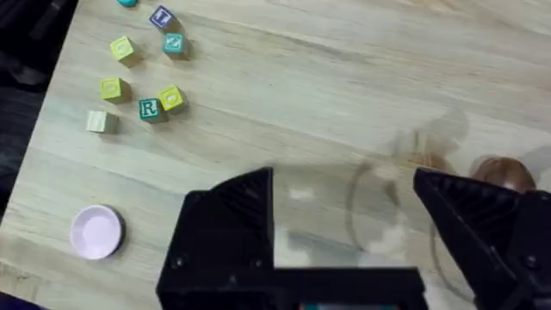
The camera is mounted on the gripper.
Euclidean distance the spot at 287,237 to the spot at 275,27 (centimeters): 32
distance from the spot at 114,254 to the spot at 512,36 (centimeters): 67
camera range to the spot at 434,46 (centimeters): 47
